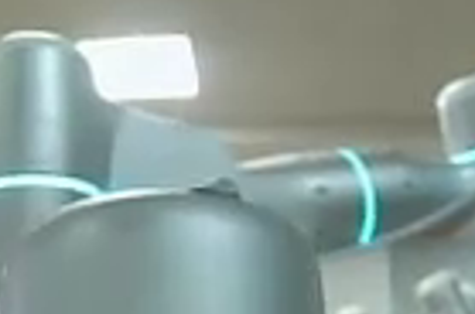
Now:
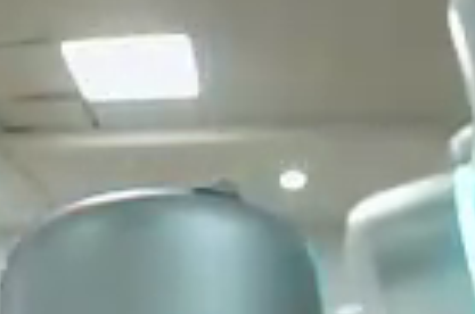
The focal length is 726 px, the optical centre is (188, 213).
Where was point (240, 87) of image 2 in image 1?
[239, 87]
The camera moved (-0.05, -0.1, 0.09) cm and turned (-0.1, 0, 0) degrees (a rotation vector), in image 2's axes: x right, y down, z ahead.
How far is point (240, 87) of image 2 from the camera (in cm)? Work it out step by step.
Same point in image 1: (239, 87)
Lens distortion: small
Corrected for the turn = (239, 87) rotated by (0.1, 0, 0) degrees = (239, 86)
Disparity in x = 239 - 240 = -1 px, too small to triangulate
Depth by eye: about 375.4 cm
